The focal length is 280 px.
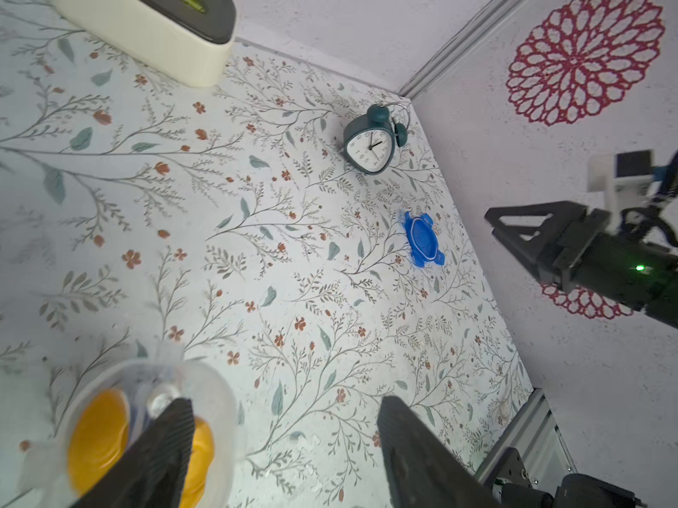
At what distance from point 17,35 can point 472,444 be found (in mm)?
734

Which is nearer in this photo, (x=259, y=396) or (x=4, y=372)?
(x=4, y=372)

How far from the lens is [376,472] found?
0.344 metres

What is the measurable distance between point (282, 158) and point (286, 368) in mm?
267

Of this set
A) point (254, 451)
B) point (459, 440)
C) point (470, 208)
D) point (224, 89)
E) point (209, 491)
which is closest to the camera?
point (209, 491)

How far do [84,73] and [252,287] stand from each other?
0.275 meters

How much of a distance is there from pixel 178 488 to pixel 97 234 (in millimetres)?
258

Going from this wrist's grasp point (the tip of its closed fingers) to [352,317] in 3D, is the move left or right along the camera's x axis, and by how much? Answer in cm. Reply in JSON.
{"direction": "right", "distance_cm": 3.0}

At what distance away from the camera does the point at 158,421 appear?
2.65 inches

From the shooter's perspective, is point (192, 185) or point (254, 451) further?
point (192, 185)

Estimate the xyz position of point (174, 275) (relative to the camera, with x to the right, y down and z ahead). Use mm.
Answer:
(-164, 20, 259)

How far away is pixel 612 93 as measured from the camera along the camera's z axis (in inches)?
23.13

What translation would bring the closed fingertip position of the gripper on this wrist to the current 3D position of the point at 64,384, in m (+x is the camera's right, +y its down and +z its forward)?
(-0.191, 0.043, 0.090)

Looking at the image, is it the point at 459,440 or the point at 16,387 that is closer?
the point at 16,387

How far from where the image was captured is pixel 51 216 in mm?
206

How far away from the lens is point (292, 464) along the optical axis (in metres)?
0.281

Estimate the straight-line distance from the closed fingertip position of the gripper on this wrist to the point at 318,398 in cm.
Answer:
25.1

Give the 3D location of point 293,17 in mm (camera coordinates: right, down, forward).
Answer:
(-82, -384, 481)

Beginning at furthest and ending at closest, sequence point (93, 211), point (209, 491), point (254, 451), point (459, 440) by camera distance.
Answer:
point (459, 440), point (254, 451), point (93, 211), point (209, 491)

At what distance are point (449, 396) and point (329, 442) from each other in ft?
0.786

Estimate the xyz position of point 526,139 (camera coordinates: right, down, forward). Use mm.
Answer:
(388, -230, 676)

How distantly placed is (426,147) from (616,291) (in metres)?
0.477

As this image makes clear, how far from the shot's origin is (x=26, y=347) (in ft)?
0.576

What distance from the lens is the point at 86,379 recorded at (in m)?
0.194

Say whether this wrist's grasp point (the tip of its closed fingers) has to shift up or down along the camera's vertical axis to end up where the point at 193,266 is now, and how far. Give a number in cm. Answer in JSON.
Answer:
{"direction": "up", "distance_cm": 3.7}

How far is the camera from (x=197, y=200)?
0.298 metres

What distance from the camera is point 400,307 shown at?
0.466 m
